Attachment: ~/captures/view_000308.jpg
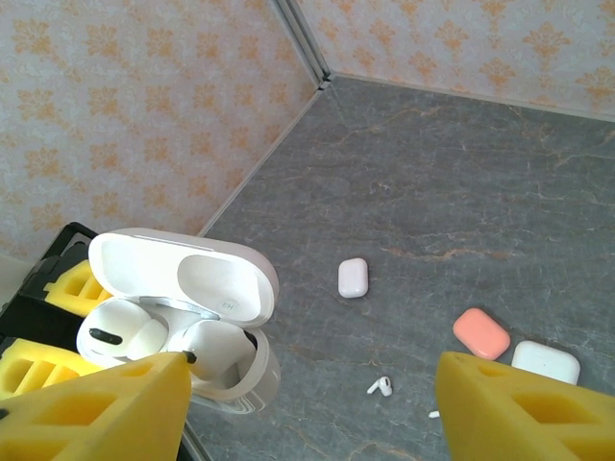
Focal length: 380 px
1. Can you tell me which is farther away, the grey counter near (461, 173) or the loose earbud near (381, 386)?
The grey counter is deeper.
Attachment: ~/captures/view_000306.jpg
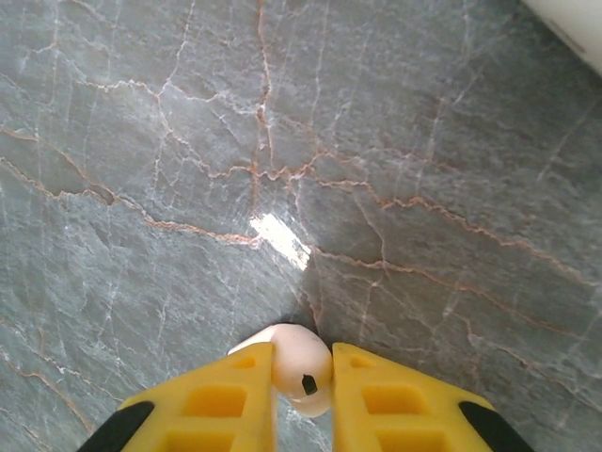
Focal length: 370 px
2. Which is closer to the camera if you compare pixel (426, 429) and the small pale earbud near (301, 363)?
Pretty sure it's pixel (426, 429).
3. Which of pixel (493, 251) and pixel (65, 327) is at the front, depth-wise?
Pixel (493, 251), I think.
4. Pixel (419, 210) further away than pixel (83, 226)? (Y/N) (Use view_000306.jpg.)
N
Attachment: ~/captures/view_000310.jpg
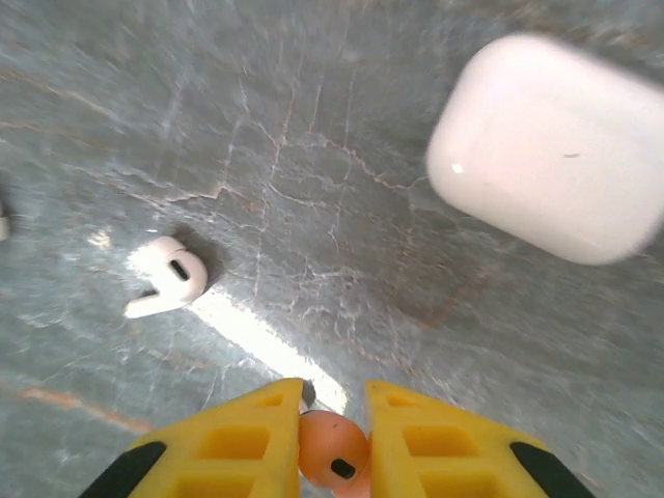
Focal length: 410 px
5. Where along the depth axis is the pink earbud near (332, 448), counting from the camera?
Somewhere near 8.4 cm.
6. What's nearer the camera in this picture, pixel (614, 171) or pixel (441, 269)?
Pixel (614, 171), I think.
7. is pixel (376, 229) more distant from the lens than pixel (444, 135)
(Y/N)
Y
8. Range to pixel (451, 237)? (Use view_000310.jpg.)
The depth is 12.0 cm.
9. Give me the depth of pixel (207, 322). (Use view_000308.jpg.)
Depth: 10.3 cm.
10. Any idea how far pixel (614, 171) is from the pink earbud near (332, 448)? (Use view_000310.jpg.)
They're about 8.9 cm apart.
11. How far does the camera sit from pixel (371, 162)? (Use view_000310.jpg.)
Estimated at 11.9 cm.
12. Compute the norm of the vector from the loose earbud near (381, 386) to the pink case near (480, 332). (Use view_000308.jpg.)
Approximately 13.5 cm.
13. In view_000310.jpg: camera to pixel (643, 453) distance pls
Close to 12.7 cm.
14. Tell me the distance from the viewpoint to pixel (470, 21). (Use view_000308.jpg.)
56.1 cm from the camera.
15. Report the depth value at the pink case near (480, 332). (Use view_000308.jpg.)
43.5 cm from the camera.
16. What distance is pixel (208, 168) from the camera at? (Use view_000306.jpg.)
Looks like 9.5 cm.
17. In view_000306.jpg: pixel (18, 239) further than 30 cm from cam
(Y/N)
N
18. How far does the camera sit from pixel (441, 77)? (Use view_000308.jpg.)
The camera is 68.9 cm from pixel (441, 77).
